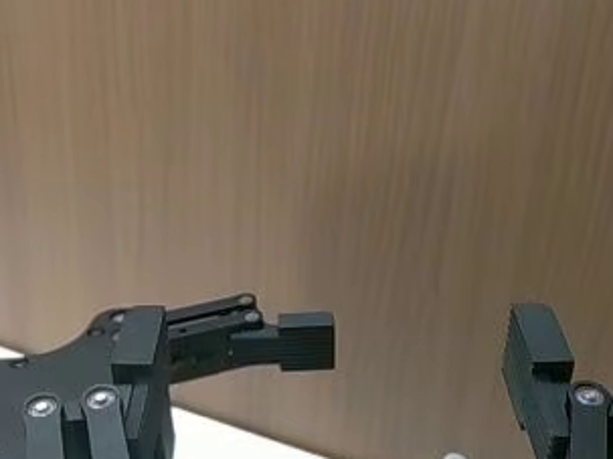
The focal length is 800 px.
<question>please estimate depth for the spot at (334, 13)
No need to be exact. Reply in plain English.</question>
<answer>The camera is separated from the spot at (334, 13) by 44 cm.</answer>
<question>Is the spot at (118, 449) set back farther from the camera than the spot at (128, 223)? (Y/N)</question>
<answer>N</answer>
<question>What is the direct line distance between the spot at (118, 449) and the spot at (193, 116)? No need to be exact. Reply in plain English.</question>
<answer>Going straight from the spot at (118, 449) to the spot at (193, 116) covers 38 cm.</answer>
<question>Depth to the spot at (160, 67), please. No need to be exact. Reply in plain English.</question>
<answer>The camera depth at the spot at (160, 67) is 50 cm.</answer>
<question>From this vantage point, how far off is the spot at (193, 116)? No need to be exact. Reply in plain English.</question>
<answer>In this image, the depth of the spot at (193, 116) is roughly 50 cm.</answer>
